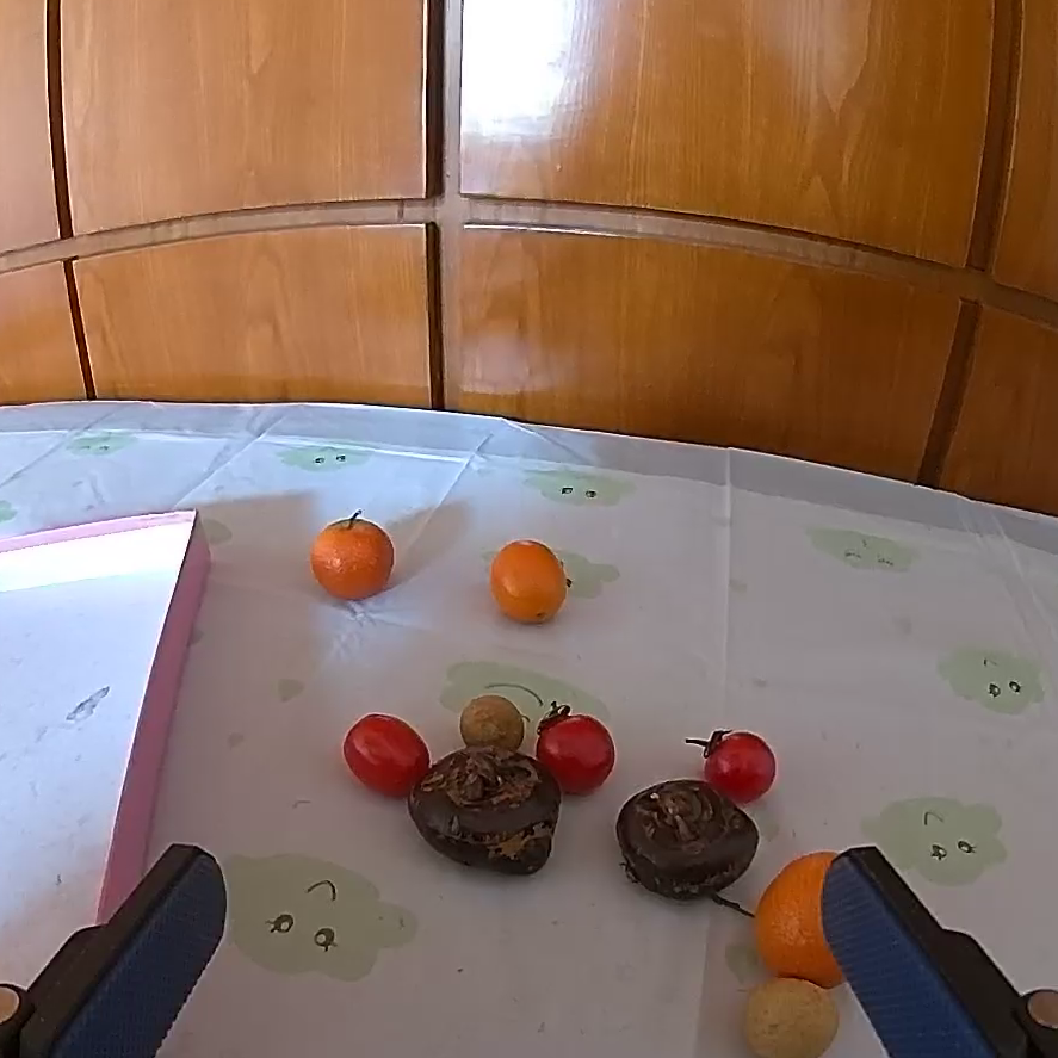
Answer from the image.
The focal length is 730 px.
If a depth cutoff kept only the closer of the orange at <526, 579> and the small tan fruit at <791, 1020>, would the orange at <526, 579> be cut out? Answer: yes
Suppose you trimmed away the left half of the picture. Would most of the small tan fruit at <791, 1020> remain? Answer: yes
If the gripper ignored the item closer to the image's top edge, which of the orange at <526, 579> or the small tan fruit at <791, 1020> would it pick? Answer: the small tan fruit
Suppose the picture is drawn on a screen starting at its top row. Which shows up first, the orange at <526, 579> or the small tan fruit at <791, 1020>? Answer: the orange
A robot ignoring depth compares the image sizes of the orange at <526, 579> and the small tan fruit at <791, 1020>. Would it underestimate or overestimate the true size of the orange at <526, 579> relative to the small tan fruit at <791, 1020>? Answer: underestimate
